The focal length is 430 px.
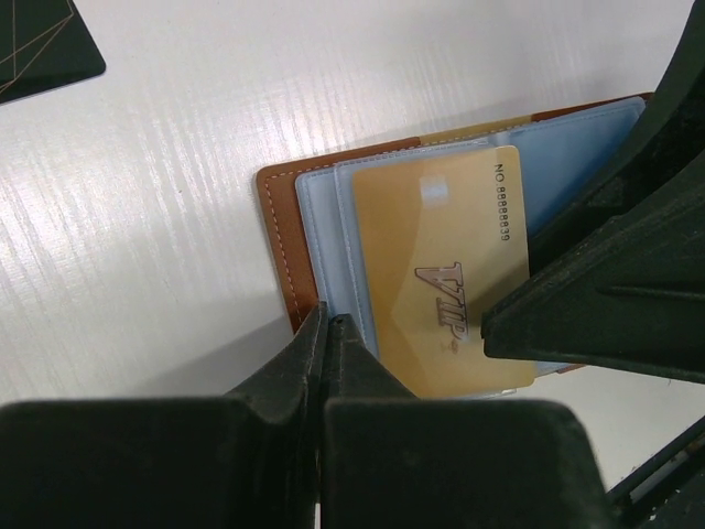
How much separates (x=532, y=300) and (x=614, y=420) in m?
0.153

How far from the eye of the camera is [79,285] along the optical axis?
0.409 feet

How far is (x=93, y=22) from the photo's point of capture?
0.122m

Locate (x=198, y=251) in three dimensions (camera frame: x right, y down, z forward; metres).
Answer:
(-0.050, -0.006, 0.137)

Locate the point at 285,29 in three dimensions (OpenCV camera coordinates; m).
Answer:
(-0.023, -0.081, 0.144)

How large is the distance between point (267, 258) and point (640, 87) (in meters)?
0.208

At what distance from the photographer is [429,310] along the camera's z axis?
145 mm

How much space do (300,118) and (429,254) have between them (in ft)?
0.210

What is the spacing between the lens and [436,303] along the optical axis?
0.145 metres

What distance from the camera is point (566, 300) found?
0.119m

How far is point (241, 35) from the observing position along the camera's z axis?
0.455ft

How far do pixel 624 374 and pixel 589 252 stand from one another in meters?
0.150

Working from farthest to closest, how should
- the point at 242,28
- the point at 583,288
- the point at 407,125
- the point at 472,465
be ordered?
1. the point at 407,125
2. the point at 242,28
3. the point at 583,288
4. the point at 472,465

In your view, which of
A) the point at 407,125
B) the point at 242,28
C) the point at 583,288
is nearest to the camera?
the point at 583,288

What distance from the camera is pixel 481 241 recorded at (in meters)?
0.140

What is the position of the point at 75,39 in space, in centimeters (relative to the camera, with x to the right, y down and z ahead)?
(-7.9, -6.5, 12.1)

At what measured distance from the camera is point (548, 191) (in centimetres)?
14.3

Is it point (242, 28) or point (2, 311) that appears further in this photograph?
point (242, 28)

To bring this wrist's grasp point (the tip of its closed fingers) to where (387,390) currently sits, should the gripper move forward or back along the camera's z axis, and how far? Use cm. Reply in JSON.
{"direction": "back", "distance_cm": 6.8}

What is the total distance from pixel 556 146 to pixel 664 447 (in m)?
0.213

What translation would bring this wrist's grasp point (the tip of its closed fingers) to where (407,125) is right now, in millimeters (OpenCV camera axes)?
(26, -74, 15)

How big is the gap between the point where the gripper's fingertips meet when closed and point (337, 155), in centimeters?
5.9

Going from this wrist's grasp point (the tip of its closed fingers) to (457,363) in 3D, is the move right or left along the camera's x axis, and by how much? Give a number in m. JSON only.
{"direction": "right", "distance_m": 0.042}

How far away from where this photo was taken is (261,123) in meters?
0.143

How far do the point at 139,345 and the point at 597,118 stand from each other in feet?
0.540

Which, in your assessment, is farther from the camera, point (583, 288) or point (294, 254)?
point (294, 254)

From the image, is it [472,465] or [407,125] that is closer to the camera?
[472,465]
